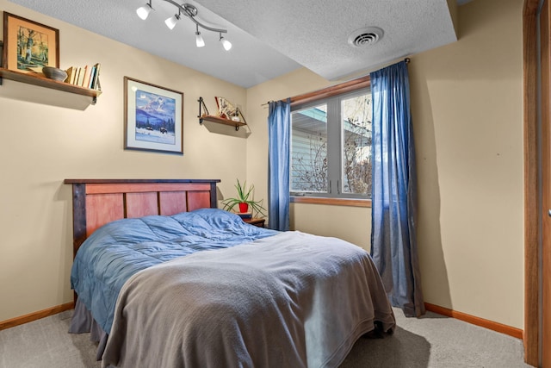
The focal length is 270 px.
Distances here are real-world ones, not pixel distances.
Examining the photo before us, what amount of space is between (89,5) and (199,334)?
263 centimetres

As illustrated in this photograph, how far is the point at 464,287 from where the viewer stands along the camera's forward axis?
7.20 feet

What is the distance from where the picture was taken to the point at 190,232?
2.48 meters

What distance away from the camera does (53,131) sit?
7.66 feet

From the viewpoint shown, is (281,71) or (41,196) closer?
(41,196)

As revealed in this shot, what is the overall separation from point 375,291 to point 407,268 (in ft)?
2.08

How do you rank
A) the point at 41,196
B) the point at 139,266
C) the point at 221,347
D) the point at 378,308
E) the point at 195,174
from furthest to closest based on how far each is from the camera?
the point at 195,174 > the point at 41,196 > the point at 378,308 > the point at 139,266 > the point at 221,347

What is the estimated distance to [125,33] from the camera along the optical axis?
8.40 feet

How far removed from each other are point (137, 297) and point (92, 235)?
140 centimetres

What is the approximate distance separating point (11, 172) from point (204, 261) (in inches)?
75.7

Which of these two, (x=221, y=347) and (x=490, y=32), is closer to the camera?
(x=221, y=347)

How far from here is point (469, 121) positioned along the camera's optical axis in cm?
216

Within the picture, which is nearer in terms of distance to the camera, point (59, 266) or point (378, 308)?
point (378, 308)

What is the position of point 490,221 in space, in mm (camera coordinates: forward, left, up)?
(2078, -1684, -297)

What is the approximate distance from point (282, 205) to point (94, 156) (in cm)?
207

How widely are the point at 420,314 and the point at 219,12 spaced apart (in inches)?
112

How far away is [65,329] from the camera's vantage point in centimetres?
206

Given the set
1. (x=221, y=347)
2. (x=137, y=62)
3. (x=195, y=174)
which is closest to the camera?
(x=221, y=347)

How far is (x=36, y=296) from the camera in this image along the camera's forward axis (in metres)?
2.25

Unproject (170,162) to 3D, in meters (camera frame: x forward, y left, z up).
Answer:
(3.13, 1.24, 0.25)

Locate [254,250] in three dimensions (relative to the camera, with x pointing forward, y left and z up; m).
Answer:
(1.77, 0.14, -0.44)

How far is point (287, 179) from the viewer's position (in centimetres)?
333

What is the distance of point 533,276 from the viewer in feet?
5.65
